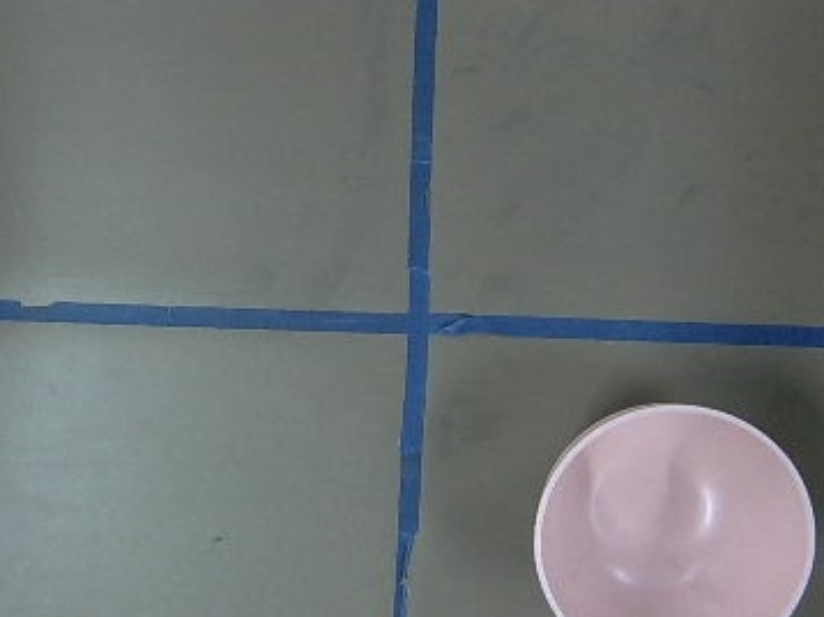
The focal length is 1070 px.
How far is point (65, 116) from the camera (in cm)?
50.0
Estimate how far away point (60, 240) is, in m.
0.51
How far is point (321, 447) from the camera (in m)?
0.52
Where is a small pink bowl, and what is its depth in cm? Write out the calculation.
Pixel: (675, 526)
Endpoints: (535, 539), (813, 539)
Size in pixels = 813 - 535 = 278 px
Actual size ≈ 12.0 cm
Depth = focal length * actual size / size in pixels = 1070 * 12.0 / 278 = 46.2 cm
